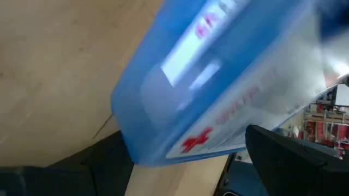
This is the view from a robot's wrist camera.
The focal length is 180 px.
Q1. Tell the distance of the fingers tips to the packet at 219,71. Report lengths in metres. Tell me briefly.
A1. The packet at 219,71 lies roughly 0.056 metres from the fingertips.

